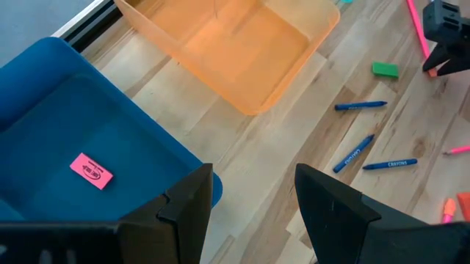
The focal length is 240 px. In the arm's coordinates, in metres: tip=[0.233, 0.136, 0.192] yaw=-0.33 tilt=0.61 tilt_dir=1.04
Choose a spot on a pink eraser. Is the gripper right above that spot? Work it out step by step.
Pink eraser: at (92, 171)
Going straight down, the gripper lands at: (223, 187)
Offset right in the image: about -0.158 m
Offset up in the image: about 0.018 m
Image right, in the arm's axes = (cos(yaw), sin(yaw)) = (cos(-0.33), sin(-0.33)) = (0.946, -0.324)
Image up, in the arm's axes = (-sin(yaw), cos(yaw)) = (0.324, 0.946)
Move = offset right * image right + offset up * image up = -0.158 * (0.946, -0.324) + 0.018 * (0.324, 0.946) = (-0.144, 0.068) m
Target = tip + move = (0.233, 0.136) + (-0.144, 0.068) = (0.089, 0.204) m
Distance to move = sqrt((-0.144)^2 + 0.068^2) = 0.159 m
Lined up (within 0.02 m)? 0.159 >= 0.02, so no
